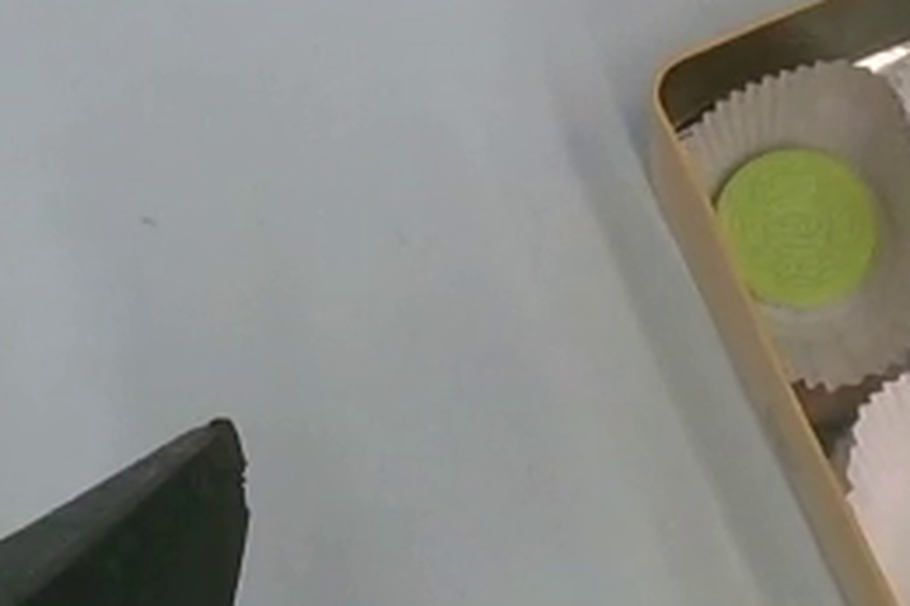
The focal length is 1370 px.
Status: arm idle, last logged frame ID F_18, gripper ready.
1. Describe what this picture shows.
A round green item sits in a pleated liner inside a gold-rimmed container on a pale grey-blue surface, with a dark gripper tip at the lower left.
2. Where along the depth axis is the green cookie seen at (x=803, y=225), counting from the camera (meters)?
around 0.369 m
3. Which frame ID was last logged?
F_18
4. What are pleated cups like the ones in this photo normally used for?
They are used to hold baked goods or sweets and keep them separate.
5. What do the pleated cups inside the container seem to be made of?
Thin paper
6. Quick check: width of the green cookie seen at (x=803, y=225) (meters)?
around 0.042 m
